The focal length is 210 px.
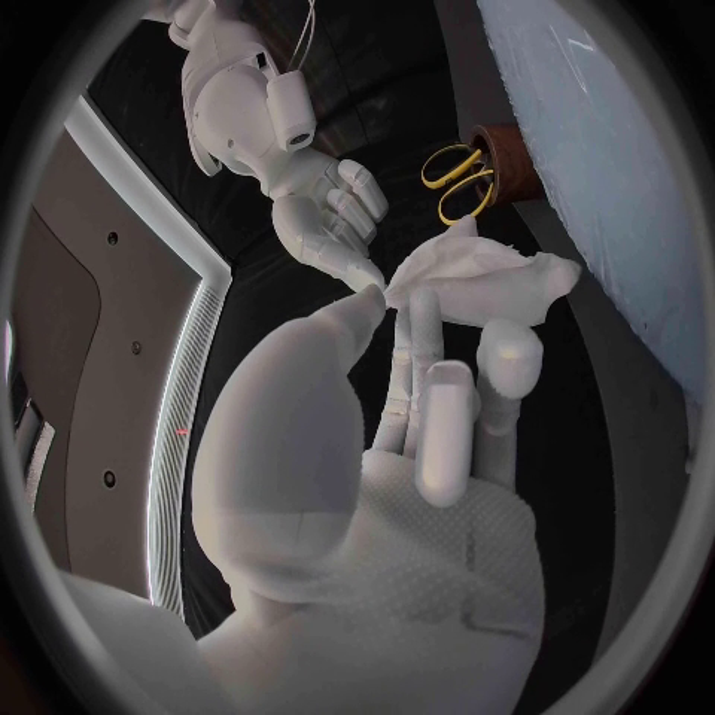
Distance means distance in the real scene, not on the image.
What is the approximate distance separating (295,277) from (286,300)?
10.6cm

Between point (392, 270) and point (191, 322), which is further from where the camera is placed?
point (191, 322)

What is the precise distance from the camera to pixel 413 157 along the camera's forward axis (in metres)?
0.816

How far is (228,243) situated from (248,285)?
36.0 cm

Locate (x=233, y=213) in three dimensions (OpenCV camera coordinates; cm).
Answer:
(-82.5, -75.9, 103.3)

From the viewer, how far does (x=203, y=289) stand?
3.716ft

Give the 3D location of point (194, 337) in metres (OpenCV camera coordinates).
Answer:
(-1.086, -0.114, 1.059)

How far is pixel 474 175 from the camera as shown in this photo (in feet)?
0.627

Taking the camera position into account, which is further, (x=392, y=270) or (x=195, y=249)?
(x=195, y=249)

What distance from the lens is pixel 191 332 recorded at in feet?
3.413

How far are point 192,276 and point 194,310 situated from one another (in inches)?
7.63

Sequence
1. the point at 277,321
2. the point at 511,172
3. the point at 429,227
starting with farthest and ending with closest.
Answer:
the point at 277,321 → the point at 429,227 → the point at 511,172

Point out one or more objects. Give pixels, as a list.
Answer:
- yellow-handled scissors [458,172]

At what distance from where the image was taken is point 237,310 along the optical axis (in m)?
1.142

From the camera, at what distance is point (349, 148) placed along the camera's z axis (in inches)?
31.46

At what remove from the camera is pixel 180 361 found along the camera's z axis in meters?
0.952

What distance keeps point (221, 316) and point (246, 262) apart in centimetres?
37.6

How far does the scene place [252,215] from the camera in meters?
1.062
